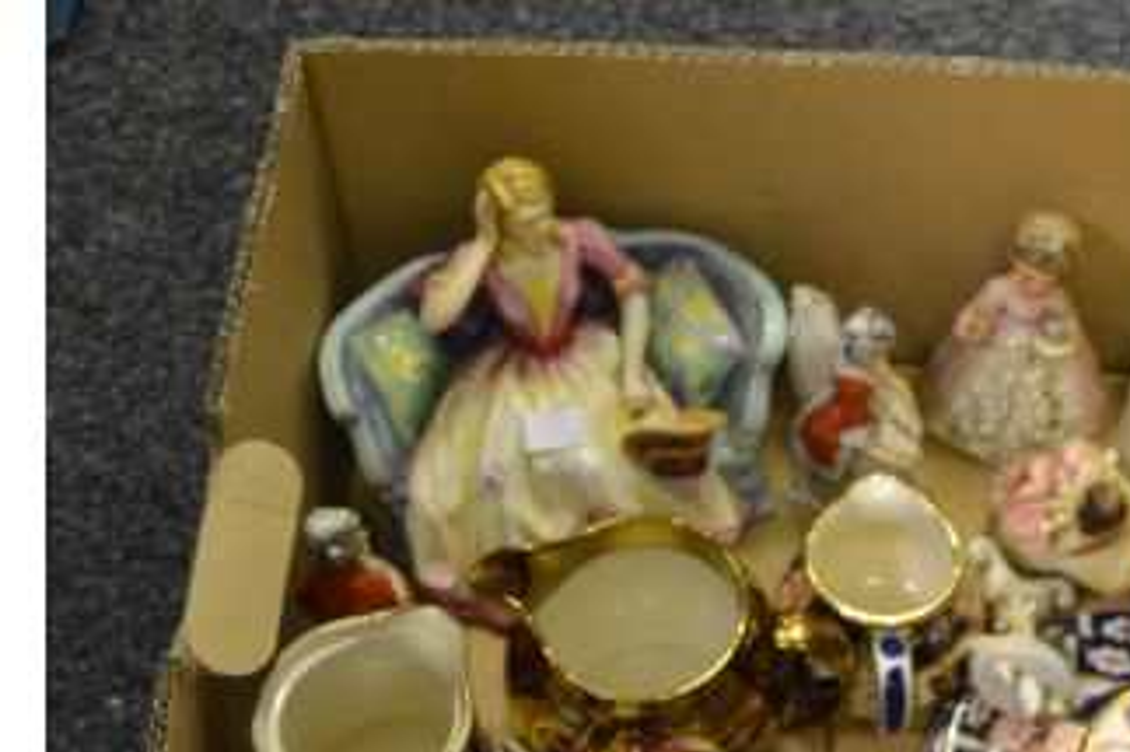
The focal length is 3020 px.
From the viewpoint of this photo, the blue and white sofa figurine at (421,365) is 1175 mm away.
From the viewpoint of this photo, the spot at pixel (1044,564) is 1192 mm away.
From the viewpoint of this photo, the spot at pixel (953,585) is 1117 mm away.
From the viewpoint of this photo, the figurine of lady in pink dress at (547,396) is 1162 mm away.
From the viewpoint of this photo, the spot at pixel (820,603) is 1115 mm away.
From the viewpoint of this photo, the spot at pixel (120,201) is 1393 mm away.
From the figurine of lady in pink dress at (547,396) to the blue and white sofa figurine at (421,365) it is 53 mm.
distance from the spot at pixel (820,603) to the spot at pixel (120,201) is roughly 467 mm
